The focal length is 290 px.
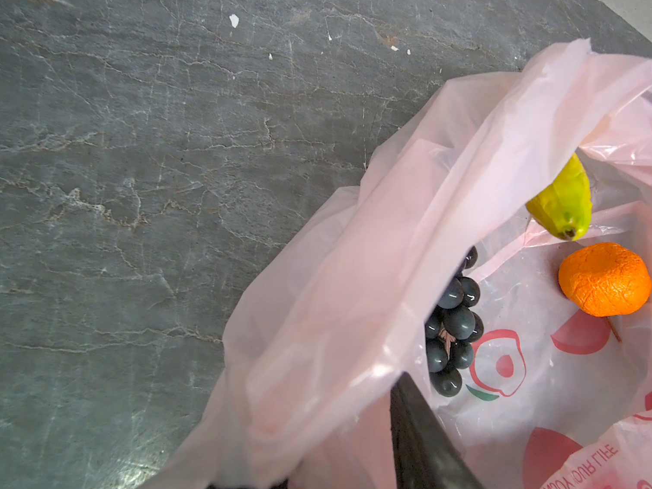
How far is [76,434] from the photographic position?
145mm

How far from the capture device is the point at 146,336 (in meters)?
0.159

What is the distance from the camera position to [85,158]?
0.550 feet

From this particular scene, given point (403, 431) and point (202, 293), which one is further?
point (202, 293)

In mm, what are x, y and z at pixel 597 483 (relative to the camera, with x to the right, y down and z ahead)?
(152, 124, 157)

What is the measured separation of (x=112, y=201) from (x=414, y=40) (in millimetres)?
261

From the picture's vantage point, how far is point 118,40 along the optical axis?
18.4 centimetres

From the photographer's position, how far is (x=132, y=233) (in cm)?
16.7

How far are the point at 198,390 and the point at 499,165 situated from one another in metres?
0.169

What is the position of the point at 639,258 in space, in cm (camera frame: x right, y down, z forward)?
(23.9, 1.0, 20.6)

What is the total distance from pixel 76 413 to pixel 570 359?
32.1 centimetres

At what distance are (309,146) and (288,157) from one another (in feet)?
0.059

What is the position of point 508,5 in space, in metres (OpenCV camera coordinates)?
(0.205, -0.250, 0.301)

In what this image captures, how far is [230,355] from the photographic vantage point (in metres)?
0.165

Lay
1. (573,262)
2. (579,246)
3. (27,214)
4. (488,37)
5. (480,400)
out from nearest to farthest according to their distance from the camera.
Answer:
1. (27,214)
2. (480,400)
3. (573,262)
4. (579,246)
5. (488,37)

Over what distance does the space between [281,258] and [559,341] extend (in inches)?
9.00

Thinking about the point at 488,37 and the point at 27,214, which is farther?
the point at 488,37

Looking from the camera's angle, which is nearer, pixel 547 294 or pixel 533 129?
pixel 533 129

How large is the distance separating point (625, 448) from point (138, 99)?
34.8 cm

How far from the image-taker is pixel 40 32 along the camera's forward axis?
0.174m

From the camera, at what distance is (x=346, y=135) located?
21.3 cm

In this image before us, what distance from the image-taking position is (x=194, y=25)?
0.653 feet

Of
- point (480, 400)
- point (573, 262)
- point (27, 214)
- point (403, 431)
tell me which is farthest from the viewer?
point (573, 262)
